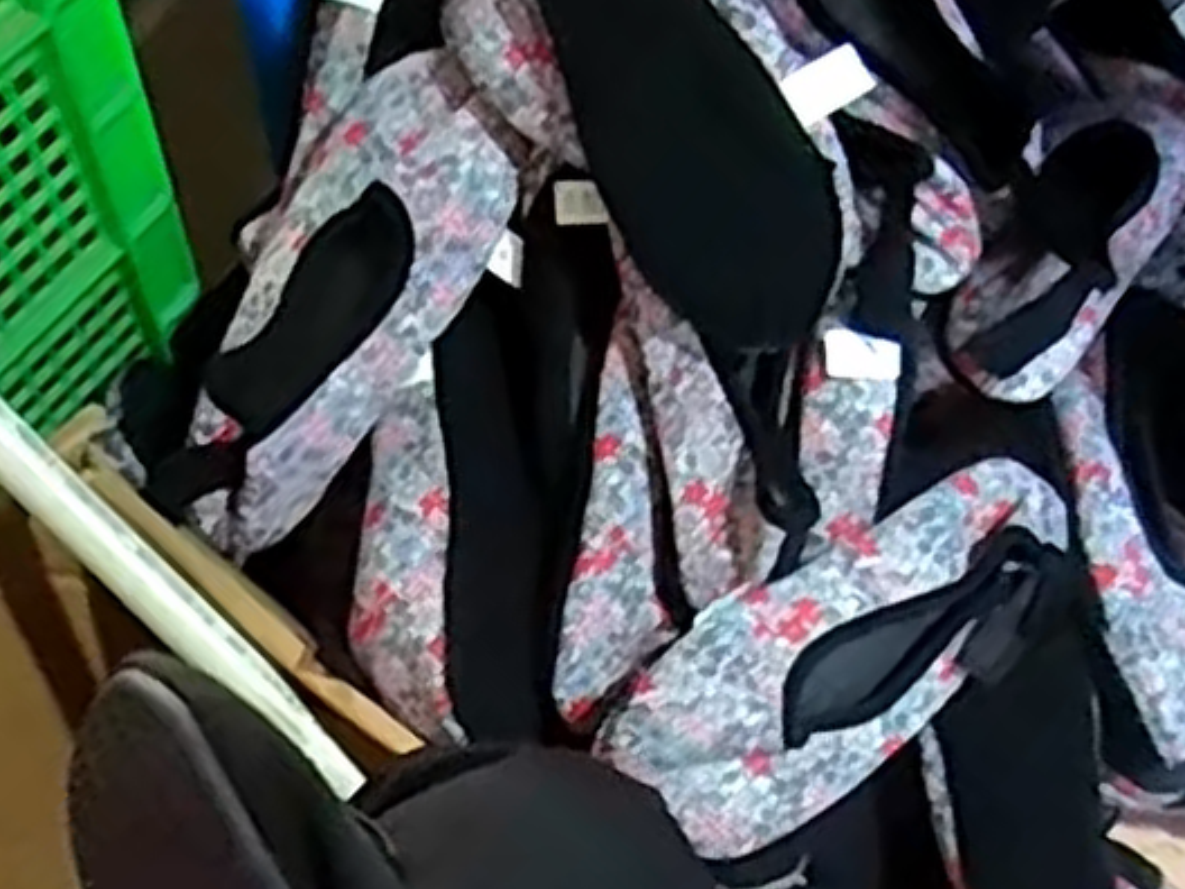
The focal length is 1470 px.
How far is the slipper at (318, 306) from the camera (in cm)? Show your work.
Opposite edges: (465, 96), (193, 525)
Real span across the view ≈ 23.8 cm
Span in the image = √((465 − 193)² + (525 − 96)²) = 508 px
Distance = focal length × real span ÷ span in the image = 1470 × 23.8 ÷ 508 = 68.9 cm
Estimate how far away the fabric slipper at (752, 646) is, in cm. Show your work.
Opposite edges: (664, 805), (1045, 481)
Real span across the view ≈ 22.5 cm
Span in the image = √((1045 − 664)² + (805 − 481)²) = 500 px
Distance = focal length × real span ÷ span in the image = 1470 × 22.5 ÷ 500 = 66.2 cm
